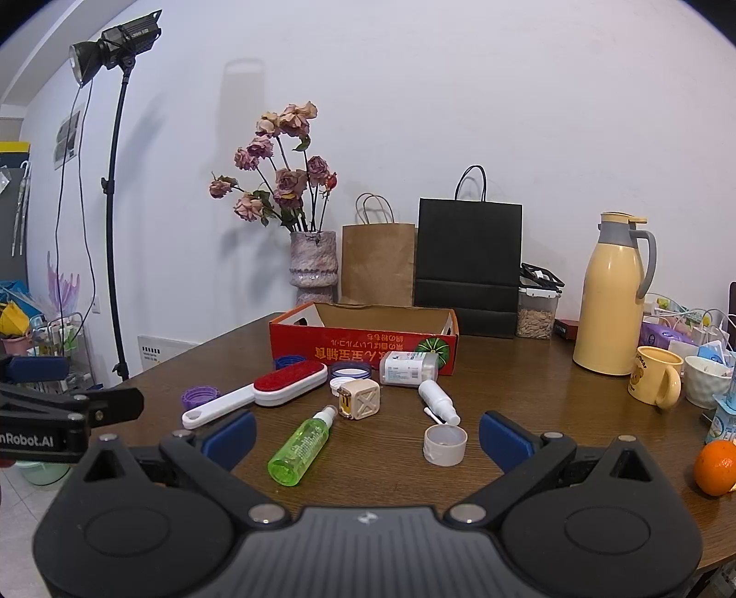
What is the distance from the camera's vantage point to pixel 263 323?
0.890m

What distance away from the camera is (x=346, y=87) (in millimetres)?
824

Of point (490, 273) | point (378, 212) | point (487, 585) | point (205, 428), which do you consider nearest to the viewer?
point (487, 585)

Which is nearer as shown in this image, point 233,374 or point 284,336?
point 233,374

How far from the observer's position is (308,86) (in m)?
0.847

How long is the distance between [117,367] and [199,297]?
0.403 metres

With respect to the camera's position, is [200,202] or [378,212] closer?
[378,212]

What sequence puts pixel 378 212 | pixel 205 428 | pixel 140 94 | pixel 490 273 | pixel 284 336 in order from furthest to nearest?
1. pixel 140 94
2. pixel 378 212
3. pixel 490 273
4. pixel 284 336
5. pixel 205 428

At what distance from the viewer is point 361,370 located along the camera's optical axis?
56.3 cm

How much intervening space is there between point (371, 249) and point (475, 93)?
1.794 feet

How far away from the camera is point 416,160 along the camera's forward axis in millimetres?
843

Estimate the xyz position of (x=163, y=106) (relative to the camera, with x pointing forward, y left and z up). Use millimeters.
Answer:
(973, 836, 919)

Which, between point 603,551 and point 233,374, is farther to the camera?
point 233,374

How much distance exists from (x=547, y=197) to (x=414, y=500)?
33.21 inches

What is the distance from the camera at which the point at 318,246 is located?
855mm

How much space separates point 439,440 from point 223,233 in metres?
1.000

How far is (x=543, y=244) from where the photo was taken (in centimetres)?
81.7

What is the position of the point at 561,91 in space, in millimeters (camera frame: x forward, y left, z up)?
(671, -544, 683)

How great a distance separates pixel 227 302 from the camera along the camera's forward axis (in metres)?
1.106

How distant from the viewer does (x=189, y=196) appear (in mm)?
1042

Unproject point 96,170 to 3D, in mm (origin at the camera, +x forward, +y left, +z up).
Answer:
(1125, 1331, 789)

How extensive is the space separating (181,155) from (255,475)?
1219mm

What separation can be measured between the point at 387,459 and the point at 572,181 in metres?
0.864
